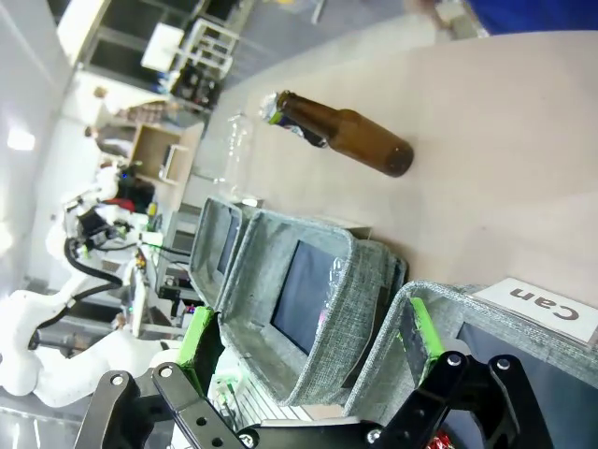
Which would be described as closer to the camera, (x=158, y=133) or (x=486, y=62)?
(x=486, y=62)

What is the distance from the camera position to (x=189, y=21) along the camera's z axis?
186.08 inches

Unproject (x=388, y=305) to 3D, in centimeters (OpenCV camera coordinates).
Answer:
(10.4, 8.7, 38.5)

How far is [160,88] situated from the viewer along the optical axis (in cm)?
463.8

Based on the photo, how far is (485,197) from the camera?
13.06 inches

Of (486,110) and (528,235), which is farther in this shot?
(486,110)

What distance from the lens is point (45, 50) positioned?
9.892 feet

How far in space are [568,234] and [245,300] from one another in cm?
51.8

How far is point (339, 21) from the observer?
7.762 ft

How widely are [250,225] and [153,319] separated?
2097mm

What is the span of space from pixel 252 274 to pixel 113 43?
18.061 feet

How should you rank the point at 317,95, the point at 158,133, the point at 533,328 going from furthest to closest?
the point at 158,133 → the point at 317,95 → the point at 533,328

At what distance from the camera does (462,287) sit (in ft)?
1.00

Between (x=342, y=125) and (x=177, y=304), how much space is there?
2401 millimetres

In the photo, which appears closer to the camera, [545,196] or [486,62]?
[545,196]

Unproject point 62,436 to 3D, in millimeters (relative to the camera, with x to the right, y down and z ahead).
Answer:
(-2075, 1790, 2044)

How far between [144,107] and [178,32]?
1305mm

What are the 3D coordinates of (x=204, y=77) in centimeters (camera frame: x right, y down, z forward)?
(-139.4, -224.2, 448.3)

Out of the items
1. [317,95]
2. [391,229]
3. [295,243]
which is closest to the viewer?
[391,229]

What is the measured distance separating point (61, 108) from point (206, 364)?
551.5 cm

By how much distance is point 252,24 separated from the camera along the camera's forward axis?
4393 mm

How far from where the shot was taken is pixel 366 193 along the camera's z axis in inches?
19.57

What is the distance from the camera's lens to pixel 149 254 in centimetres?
213.2
